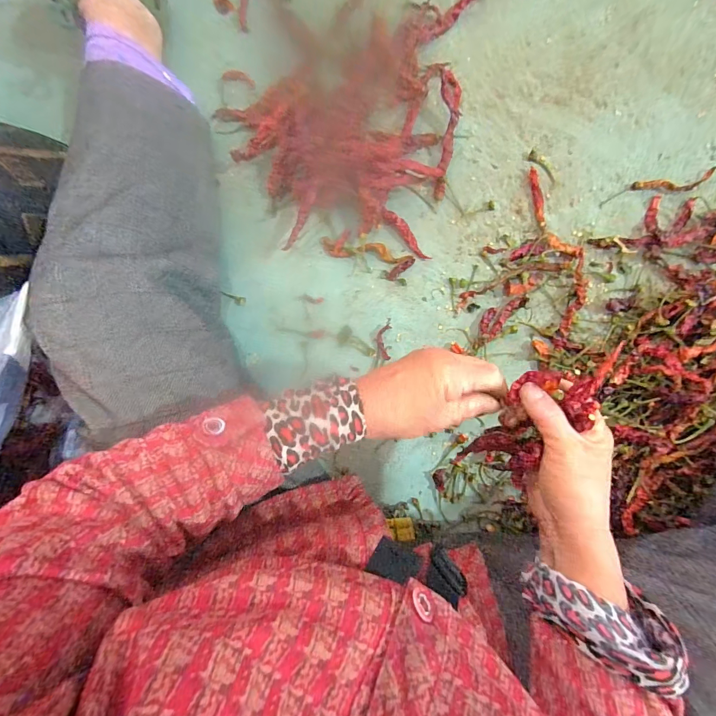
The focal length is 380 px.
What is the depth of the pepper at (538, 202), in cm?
44.0
